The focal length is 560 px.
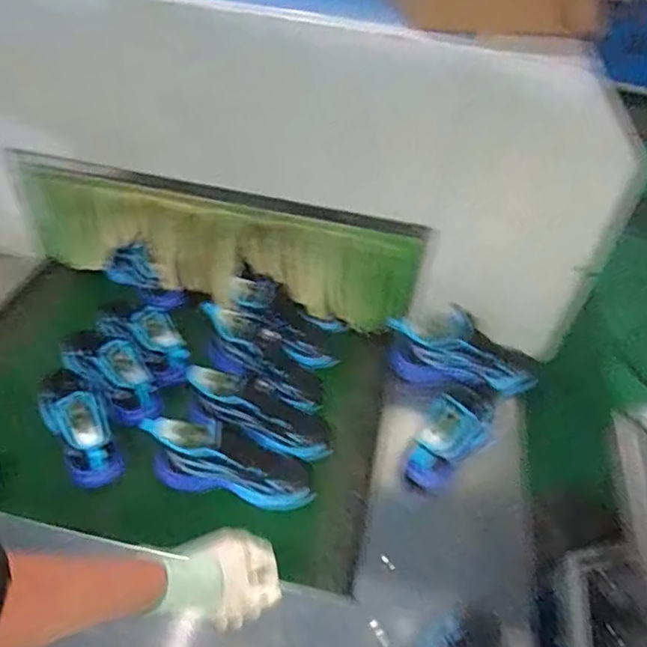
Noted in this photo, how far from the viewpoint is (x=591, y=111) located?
85.0 centimetres

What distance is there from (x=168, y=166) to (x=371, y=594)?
887 millimetres

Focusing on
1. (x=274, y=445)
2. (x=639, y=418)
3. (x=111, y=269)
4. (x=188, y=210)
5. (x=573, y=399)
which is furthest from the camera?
(x=573, y=399)

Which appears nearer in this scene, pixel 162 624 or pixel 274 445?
pixel 162 624

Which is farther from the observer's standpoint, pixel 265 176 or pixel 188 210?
pixel 265 176

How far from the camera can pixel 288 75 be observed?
1.005 m

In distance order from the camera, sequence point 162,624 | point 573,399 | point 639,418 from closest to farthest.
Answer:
point 639,418
point 162,624
point 573,399

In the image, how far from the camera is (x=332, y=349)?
1.124 meters

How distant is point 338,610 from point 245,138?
874 millimetres

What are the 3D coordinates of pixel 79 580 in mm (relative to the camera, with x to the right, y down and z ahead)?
(-188, 198, 429)

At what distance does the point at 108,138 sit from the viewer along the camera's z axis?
1.106 m

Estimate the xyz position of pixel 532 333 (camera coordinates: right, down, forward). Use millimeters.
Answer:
(397, 19, 1061)

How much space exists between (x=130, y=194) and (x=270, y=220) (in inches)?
11.32

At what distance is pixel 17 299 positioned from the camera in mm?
1249

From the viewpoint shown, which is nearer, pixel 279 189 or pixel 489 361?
pixel 489 361

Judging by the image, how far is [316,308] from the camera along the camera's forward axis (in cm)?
116.6

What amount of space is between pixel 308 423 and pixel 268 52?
649 mm

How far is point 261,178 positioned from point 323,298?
11.78 inches

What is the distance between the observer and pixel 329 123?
1059 millimetres

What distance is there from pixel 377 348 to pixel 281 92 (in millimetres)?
529

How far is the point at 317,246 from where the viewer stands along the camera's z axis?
109.7cm

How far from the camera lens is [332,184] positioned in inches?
46.47

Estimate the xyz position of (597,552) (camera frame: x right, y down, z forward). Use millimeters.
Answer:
(434, 361, 881)
